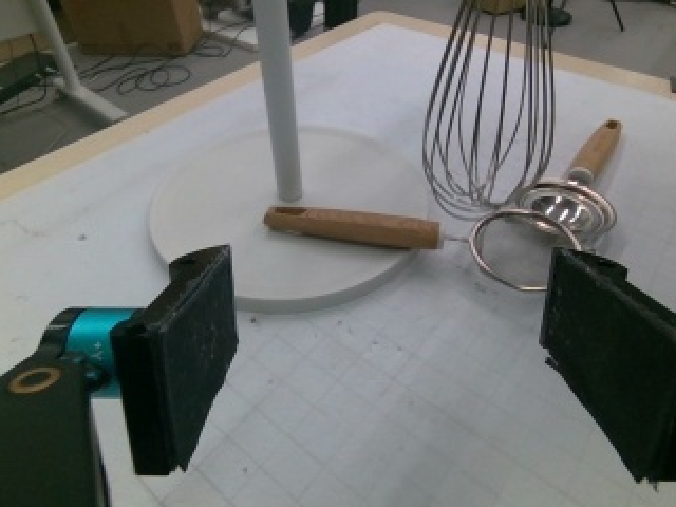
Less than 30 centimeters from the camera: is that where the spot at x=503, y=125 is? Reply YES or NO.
NO.
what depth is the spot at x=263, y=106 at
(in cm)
Looking through the camera, the spot at x=263, y=106 is about 47.6 centimeters away.
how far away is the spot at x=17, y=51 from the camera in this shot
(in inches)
Measured from the camera, the spot at x=17, y=51 is 76.2 inches away.
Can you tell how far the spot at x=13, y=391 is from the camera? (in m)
From the lens, the spot at x=13, y=391 is about 0.062 meters away.
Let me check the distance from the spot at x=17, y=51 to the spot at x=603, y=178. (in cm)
The estimated distance from the spot at x=603, y=178 to the spot at x=17, y=51 is 234.7 centimeters.
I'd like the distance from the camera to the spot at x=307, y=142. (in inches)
The spot at x=307, y=142 has a depth from the camera of 15.8 inches.
